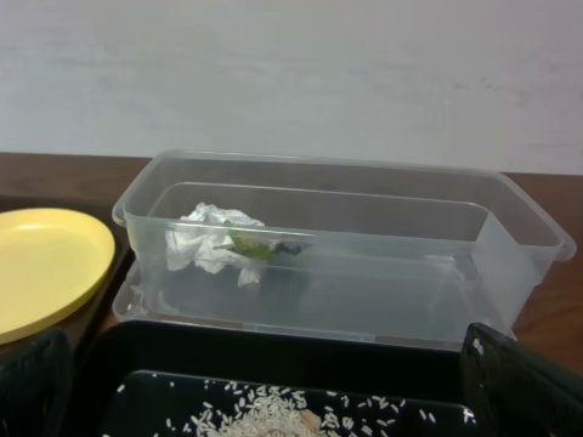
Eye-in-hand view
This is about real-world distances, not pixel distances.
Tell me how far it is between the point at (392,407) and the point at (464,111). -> 0.463m
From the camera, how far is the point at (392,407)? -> 0.265m
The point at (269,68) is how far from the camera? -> 0.538m
